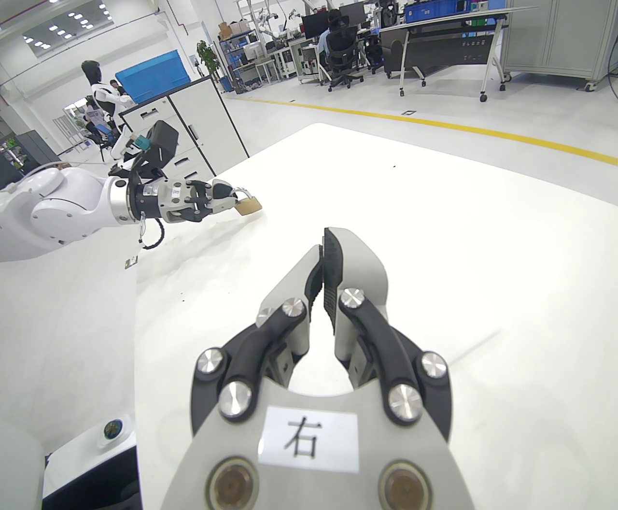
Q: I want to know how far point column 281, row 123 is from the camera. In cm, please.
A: Roughly 338.7 cm.
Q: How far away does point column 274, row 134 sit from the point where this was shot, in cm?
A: Depth: 309.8 cm.
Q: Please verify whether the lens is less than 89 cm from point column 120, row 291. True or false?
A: false
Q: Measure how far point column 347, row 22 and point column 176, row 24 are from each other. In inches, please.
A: I'd say 154.9 in.
